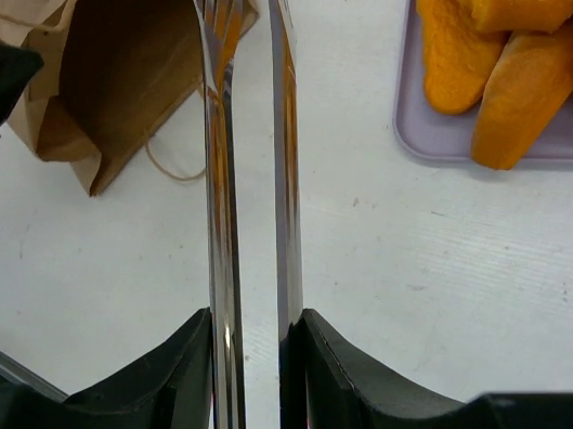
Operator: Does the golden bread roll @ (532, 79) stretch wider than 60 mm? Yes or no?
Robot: No
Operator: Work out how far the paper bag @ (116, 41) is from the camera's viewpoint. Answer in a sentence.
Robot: The camera sees the paper bag @ (116, 41) at a depth of 477 mm.
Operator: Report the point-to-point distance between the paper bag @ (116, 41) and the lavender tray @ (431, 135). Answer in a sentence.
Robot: The distance of the paper bag @ (116, 41) from the lavender tray @ (431, 135) is about 362 mm.
